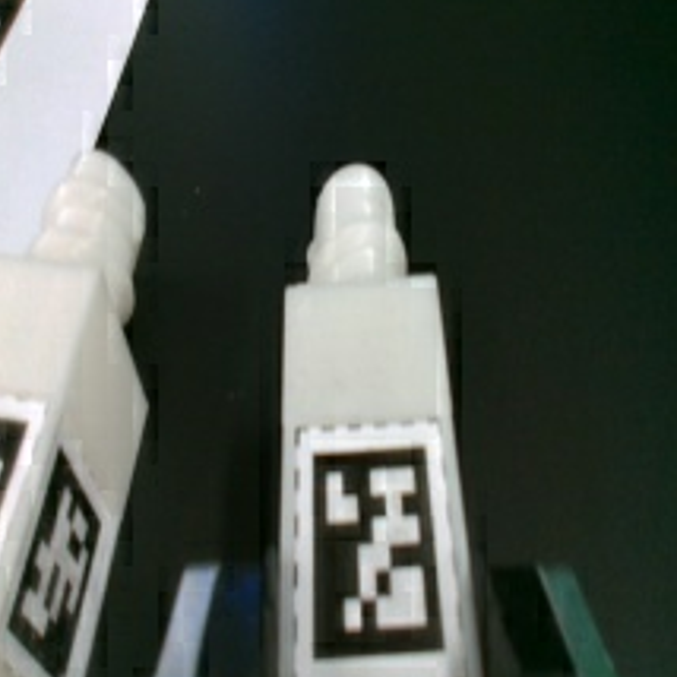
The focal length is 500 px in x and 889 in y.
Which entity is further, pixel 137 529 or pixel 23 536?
pixel 137 529

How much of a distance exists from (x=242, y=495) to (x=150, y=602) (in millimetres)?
23

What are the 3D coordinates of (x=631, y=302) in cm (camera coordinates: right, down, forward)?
(7.9, -0.6, 13.6)

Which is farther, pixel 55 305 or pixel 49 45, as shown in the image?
pixel 49 45

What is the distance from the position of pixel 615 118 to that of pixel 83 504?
0.165 m

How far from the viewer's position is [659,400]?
0.125 meters

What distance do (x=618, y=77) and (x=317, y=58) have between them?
10.3 centimetres

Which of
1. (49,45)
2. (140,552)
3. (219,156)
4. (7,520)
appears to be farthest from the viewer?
(49,45)

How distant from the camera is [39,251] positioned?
115mm

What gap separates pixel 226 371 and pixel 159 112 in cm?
6.8

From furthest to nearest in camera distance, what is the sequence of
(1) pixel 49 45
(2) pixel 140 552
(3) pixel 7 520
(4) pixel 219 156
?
1. (1) pixel 49 45
2. (4) pixel 219 156
3. (2) pixel 140 552
4. (3) pixel 7 520

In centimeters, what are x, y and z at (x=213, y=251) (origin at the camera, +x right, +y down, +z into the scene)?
(-3.7, -1.4, 14.6)

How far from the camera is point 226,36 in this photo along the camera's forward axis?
184mm

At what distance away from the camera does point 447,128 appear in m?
0.163

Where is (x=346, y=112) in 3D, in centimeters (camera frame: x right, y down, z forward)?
(0.3, -4.3, 16.7)

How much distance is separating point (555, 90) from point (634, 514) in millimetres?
88

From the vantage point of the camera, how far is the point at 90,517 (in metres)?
0.105

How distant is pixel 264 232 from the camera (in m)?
0.149

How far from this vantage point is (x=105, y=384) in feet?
0.353

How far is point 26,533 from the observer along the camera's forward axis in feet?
0.287

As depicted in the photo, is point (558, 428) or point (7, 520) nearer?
point (7, 520)

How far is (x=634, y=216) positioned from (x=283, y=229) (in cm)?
10.3

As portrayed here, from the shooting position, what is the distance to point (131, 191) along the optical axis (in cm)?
12.8
